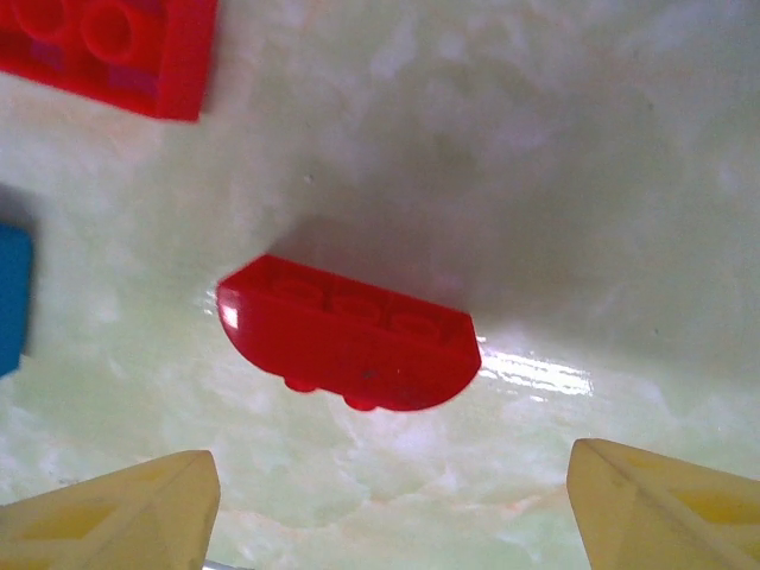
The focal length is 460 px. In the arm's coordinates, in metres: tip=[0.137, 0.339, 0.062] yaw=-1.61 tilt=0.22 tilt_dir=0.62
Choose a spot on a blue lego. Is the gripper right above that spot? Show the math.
Blue lego: at (14, 240)
Where the gripper would land: (401, 417)
Error right in the image ≈ -0.115 m
Error up in the image ≈ 0.040 m
Image right, in the arm's axes = (cos(yaw), sin(yaw)) = (cos(-1.61), sin(-1.61)) = (-0.039, -0.999)
Image up, in the arm's axes = (-sin(yaw), cos(yaw)) = (0.999, -0.039)
Move = error right · image right + error up · image up = -0.115 · (-0.039, -0.999) + 0.040 · (0.999, -0.039) = (0.044, 0.113) m
Goal = tip + move = (0.137, 0.339) + (0.044, 0.113) = (0.181, 0.452) m
Distance to move = √(0.044² + 0.113²) = 0.121 m
Lined up (within 0.02 m)? 0.121 ≥ 0.02, so no
